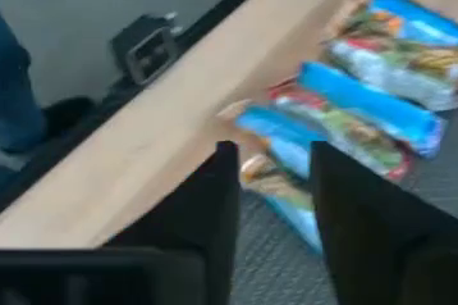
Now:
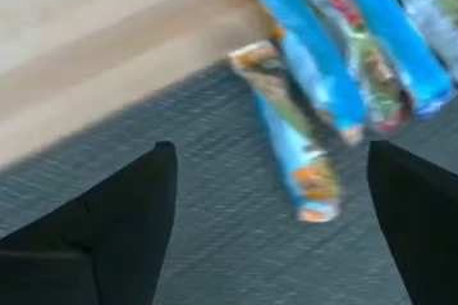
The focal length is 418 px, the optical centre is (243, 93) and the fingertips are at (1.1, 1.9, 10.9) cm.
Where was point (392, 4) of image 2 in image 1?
[346, 80]
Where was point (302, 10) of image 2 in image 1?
[276, 118]
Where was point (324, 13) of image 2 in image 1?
[293, 111]
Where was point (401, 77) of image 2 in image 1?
[385, 130]
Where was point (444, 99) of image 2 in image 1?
[437, 130]
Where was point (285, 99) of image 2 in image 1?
[290, 189]
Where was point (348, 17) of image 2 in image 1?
[313, 104]
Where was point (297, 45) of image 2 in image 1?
[284, 145]
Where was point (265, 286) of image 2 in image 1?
out of view
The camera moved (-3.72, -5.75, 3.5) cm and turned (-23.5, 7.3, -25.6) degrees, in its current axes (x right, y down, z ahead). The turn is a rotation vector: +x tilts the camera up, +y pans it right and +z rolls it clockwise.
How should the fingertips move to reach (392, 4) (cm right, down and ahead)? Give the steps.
In image 1: (346, 80)
Lens distortion: small
Corrected for the turn = (346, 80) rotated by (23.5, -7.3, 25.6) degrees = (333, -57)
Shift in y = -57 - 4 = -61 px
Pixels from centre = -57 - 93 = -150 px
Depth = (focal length × move down - pixels from centre × move ahead) / shift = (418 × (-5.75) - (-150) × 3.5) / (-61) = (-2403.5 - (-525)) / (-61) = -1878.5 / (-61) = 30.8 cm
Right of the camera = (x - centre x) × depth / focal length = (392 - 243) × 30.8 / 418 = 11.0 cm
Down from the camera = (y - centre y) × depth / focal length = (4 - 93) × 30.8 / 418 = -6.6 cm
From the fingertips = (right, down, depth) - fingertips = (11.0, -6.6, 30.8) - (1.1, 1.9, 10.9) = (9.9, -8.5, 19.9) cm
Between the fingers? no
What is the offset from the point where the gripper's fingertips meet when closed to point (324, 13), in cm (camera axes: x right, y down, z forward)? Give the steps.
In image 1: (293, 111)
Lens distortion: small
Corrected for the turn = (293, 111) rotated by (23.5, -7.3, 25.6) degrees = (268, -52)
Shift in y = -52 - 13 = -65 px
Pixels from centre = -52 - 93 = -145 px
Depth = (focal length × move down - pixels from centre × move ahead) / shift = (418 × (-5.75) - (-145) × 3.5) / (-65) = (-2403.5 - (-507.5)) / (-65) = -1896 / (-65) = 29.2 cm
Right of the camera = (x - centre x) × depth / focal length = (324 - 243) × 29.2 / 418 = 5.7 cm
Down from the camera = (y - centre y) × depth / focal length = (13 - 93) × 29.2 / 418 = -5.6 cm
From the fingertips = (right, down, depth) - fingertips = (5.7, -5.6, 29.2) - (1.1, 1.9, 10.9) = (4.6, -7.5, 18.3) cm
Between the fingers? no
